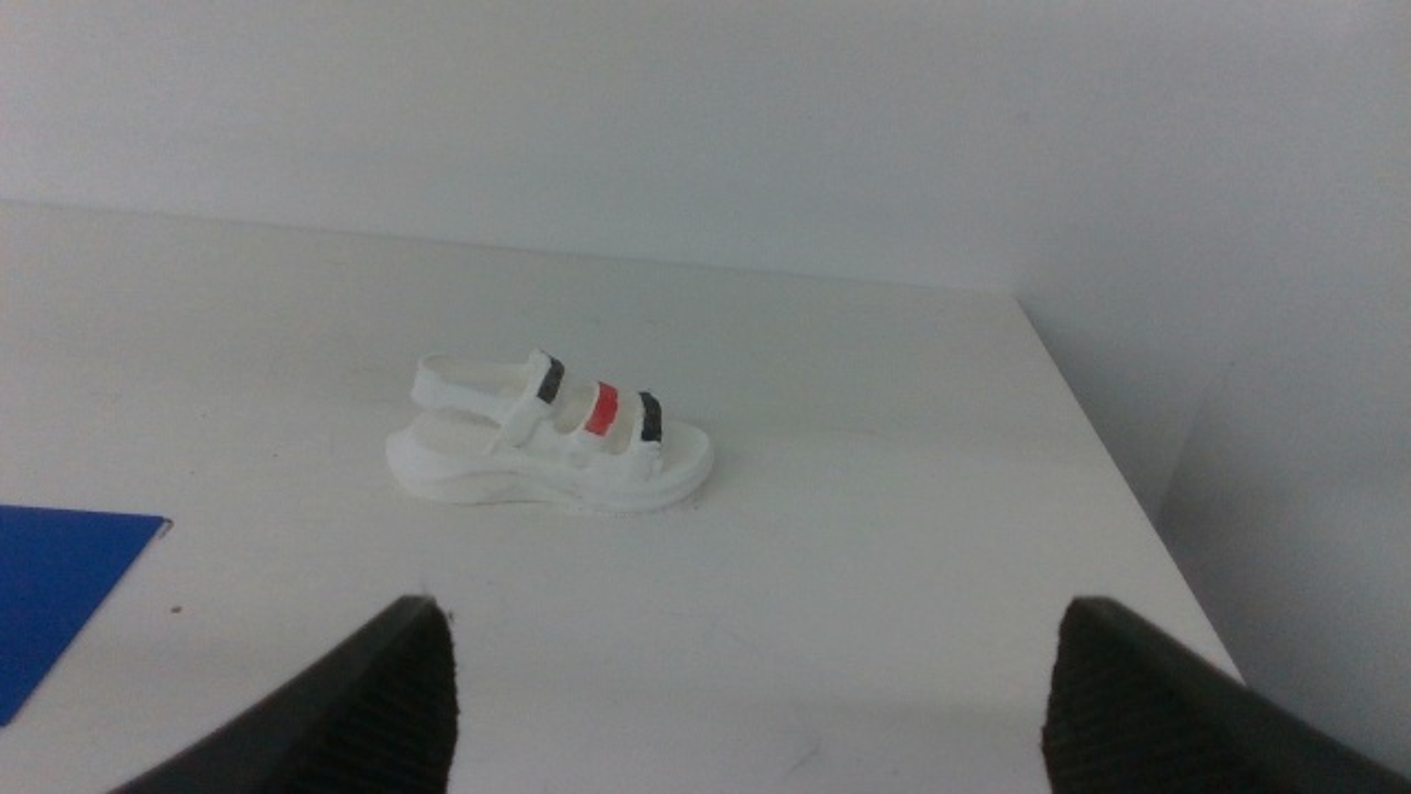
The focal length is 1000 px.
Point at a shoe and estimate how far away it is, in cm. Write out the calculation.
Location: (552, 433)
Opposite edges: (410, 422), (709, 439)
Span in pixels = √((709 − 410)² + (439 − 422)²) = 299 px
Real span ≈ 13.0 cm
Depth = focal length × real span / span in pixels = 1000 × 13.0 / 299 = 43.5 cm
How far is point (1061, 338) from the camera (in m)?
0.687
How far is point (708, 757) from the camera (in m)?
0.310
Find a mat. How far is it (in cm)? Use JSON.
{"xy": [54, 585], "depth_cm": 34.6}
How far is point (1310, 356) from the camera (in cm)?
59.9
